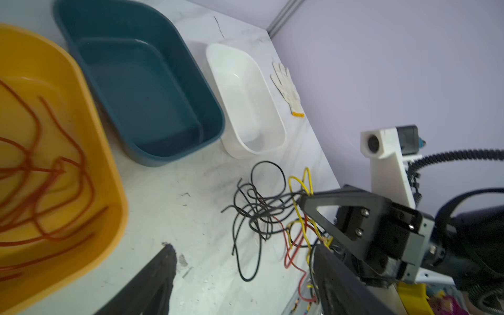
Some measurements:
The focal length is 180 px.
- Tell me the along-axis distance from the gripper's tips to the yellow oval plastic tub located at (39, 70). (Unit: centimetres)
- 17.6 cm
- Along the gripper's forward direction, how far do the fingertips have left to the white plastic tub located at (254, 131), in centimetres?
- 37.6 cm
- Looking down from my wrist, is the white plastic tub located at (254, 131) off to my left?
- Nope
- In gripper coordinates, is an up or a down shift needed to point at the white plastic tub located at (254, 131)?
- Down
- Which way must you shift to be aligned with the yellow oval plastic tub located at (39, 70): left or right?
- Left
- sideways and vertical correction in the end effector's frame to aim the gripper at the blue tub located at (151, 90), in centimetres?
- 16.8 cm left and 4.3 cm up
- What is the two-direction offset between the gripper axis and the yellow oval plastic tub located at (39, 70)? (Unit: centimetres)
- 24.9 cm left and 7.8 cm up
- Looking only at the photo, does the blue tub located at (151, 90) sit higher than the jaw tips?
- Yep
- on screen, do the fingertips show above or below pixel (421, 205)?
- Below
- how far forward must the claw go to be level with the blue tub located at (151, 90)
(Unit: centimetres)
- 27.4 cm
